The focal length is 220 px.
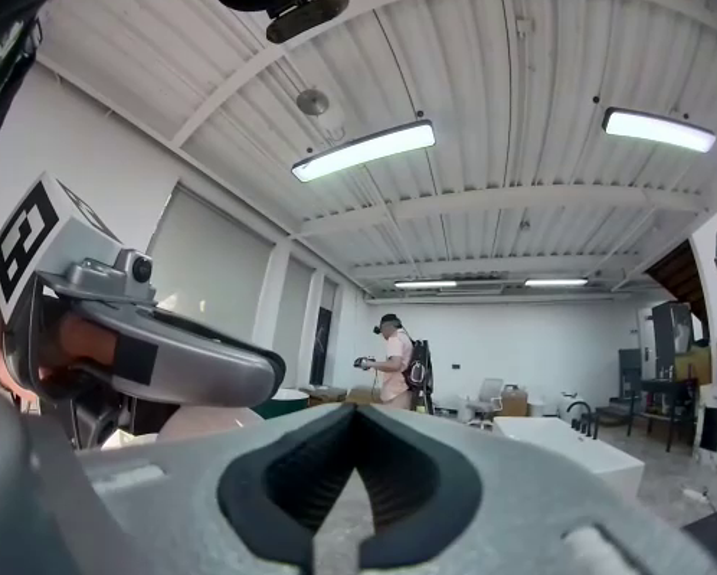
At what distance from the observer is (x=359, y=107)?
1.516m

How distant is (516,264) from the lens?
346.5cm

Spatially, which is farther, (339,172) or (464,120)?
(339,172)

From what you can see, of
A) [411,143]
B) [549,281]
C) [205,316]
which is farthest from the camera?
[549,281]

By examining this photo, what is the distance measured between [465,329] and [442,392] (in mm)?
1552

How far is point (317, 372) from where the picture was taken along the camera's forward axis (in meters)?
4.346

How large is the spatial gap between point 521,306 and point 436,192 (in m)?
3.674

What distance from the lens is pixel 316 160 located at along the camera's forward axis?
1.697m

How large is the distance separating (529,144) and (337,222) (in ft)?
7.876

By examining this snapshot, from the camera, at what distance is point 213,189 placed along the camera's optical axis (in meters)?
2.285

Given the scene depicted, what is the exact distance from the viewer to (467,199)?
2.282 metres

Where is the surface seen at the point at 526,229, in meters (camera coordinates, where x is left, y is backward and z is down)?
(-2.441, -2.709, -0.856)

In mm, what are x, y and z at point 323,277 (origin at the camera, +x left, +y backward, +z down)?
(717, -4383, -209)

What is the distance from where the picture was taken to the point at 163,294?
73.02 inches

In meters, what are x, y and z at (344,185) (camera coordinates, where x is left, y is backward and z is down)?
(0.156, -2.466, -1.219)

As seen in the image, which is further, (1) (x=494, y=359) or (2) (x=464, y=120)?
(1) (x=494, y=359)

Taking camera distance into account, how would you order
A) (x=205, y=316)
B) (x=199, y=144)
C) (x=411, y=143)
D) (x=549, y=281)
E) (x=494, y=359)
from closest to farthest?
(x=411, y=143) → (x=199, y=144) → (x=205, y=316) → (x=549, y=281) → (x=494, y=359)

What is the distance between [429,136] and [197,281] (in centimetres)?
277.2

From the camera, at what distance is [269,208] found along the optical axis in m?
2.803

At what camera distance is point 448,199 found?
2.370 metres

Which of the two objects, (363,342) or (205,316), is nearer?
(205,316)

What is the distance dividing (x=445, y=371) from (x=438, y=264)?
8.069 feet

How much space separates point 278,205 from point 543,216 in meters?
3.669
